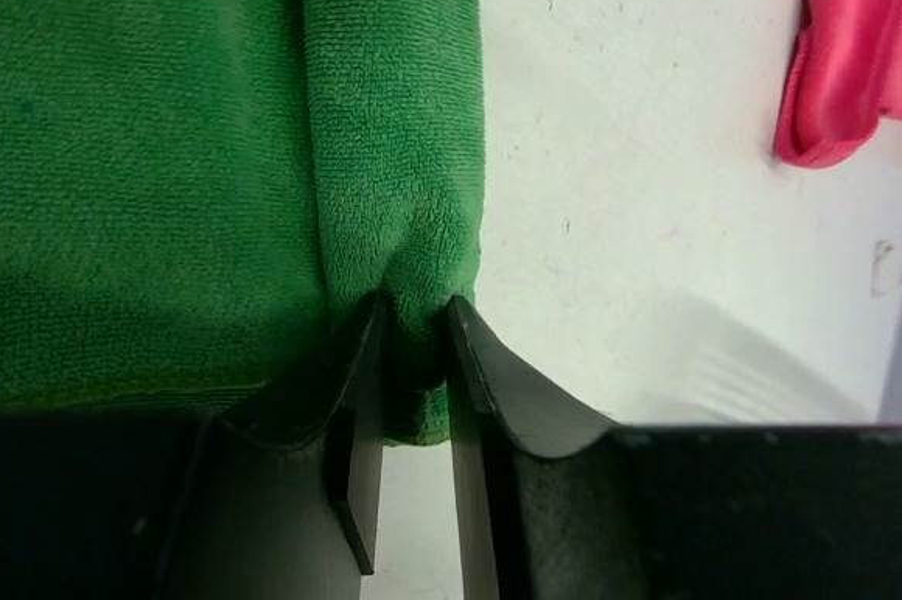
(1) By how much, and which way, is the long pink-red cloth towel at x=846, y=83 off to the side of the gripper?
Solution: That's 22.3 centimetres right.
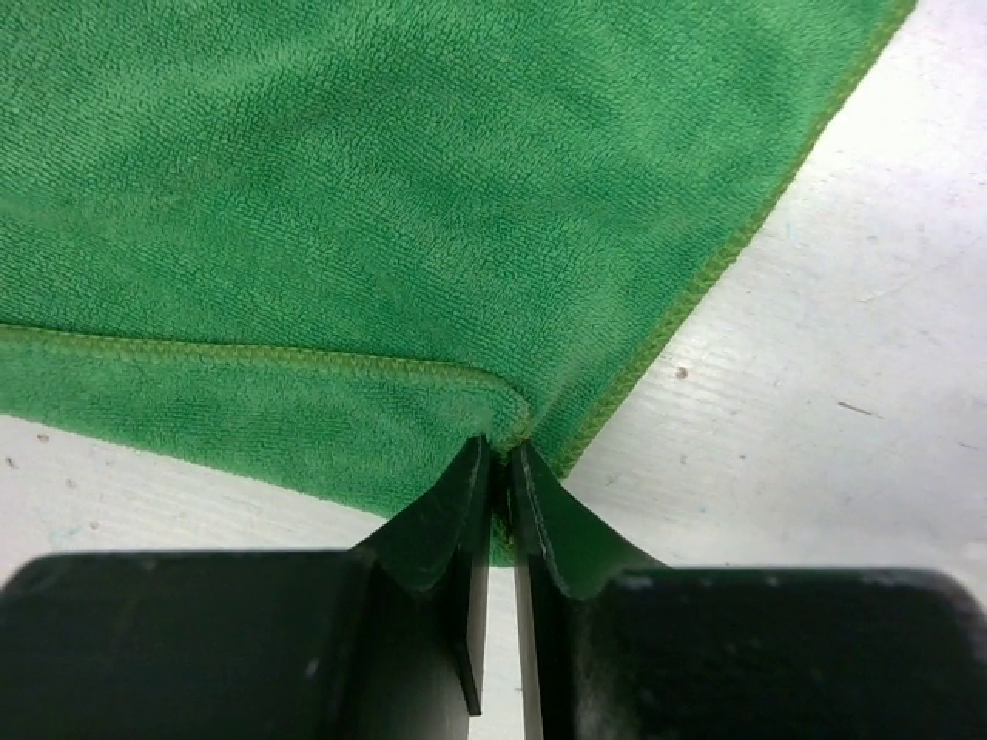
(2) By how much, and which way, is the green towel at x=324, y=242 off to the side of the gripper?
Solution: That's 4.2 centimetres left.
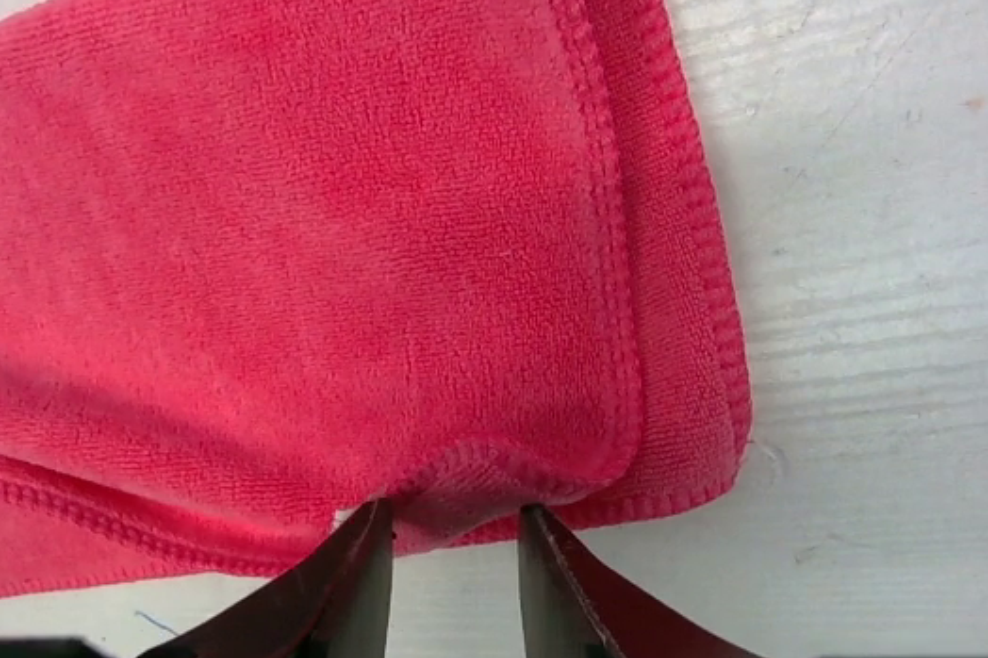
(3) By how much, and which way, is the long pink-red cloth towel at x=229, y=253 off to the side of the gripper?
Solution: That's 5.0 centimetres left.
